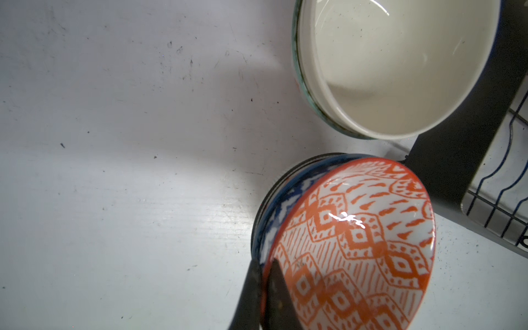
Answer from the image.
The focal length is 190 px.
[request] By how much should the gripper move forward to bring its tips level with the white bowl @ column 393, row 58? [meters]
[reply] 0.11 meters
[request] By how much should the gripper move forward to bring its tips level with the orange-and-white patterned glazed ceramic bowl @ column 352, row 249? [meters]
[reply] 0.04 meters
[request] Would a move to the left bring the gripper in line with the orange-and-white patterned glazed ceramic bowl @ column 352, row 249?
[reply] no
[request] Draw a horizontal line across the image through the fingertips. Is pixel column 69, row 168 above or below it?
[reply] above
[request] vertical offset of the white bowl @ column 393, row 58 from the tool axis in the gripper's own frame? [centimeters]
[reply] 9 centimeters up
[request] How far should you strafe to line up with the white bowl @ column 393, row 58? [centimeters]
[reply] 11 centimeters right
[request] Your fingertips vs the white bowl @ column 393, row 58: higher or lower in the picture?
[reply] lower
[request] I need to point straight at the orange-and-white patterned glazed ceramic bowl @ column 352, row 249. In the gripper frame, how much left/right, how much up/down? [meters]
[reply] 0.07 meters right; 0.04 meters down
